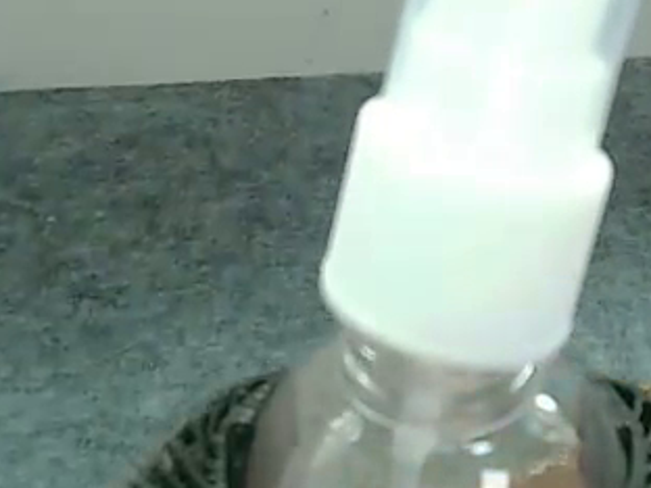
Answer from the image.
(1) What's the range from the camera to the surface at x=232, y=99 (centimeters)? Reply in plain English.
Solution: In camera coordinates, the surface at x=232, y=99 has a depth of 30.9 cm.
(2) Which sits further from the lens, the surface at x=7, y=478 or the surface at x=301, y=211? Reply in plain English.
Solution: As for the surface at x=301, y=211 and the surface at x=7, y=478, the farther away is the surface at x=301, y=211.
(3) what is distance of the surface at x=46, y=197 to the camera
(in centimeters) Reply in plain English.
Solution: The camera sees the surface at x=46, y=197 at a depth of 27.4 cm.
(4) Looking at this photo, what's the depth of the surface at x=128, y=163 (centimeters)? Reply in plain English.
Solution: From the viewpoint of this photo, the surface at x=128, y=163 is 28.5 cm away.
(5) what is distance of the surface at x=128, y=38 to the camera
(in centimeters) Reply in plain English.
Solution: The distance between the camera and the surface at x=128, y=38 comes out to 30.6 cm.
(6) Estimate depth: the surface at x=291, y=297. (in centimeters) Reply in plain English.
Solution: The camera sees the surface at x=291, y=297 at a depth of 24.4 cm.
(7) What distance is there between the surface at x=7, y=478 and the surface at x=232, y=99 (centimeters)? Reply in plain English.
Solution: Between the surface at x=7, y=478 and the surface at x=232, y=99, the distance is 14.4 cm.
